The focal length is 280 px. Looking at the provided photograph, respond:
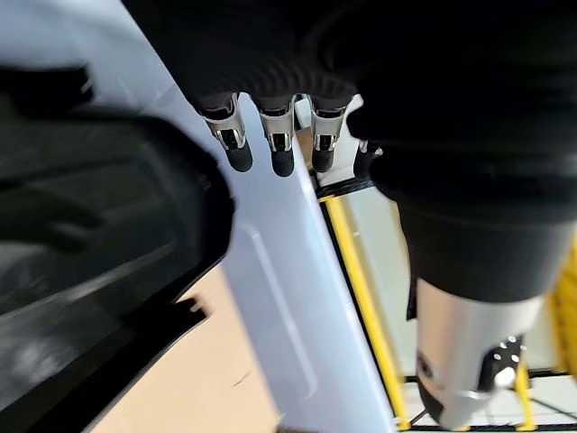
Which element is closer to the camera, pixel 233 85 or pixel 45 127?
pixel 233 85

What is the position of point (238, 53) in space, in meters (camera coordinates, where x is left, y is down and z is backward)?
(0.013, -0.042, -0.067)

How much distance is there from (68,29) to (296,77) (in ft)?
0.516

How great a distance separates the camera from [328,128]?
0.485 ft

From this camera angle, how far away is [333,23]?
5.3cm

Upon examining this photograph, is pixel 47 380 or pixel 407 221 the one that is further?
pixel 47 380

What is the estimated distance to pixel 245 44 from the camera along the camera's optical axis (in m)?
0.064

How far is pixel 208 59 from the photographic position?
0.070 metres

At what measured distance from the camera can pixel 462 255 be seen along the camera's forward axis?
0.203ft

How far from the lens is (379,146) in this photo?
0.216 feet

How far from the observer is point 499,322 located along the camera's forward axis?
2.63 inches

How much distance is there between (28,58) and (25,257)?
9.7cm

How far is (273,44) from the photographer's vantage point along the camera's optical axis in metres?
0.062

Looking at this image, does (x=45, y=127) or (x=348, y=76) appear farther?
(x=45, y=127)

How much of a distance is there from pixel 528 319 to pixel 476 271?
20 millimetres

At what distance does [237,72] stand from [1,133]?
125mm

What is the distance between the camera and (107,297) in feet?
0.493

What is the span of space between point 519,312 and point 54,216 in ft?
0.602

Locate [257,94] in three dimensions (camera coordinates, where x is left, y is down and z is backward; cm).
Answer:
(1.1, -4.0, -8.2)

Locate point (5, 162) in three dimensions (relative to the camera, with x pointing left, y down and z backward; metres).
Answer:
(0.126, -0.030, -0.122)

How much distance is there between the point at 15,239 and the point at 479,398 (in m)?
0.183
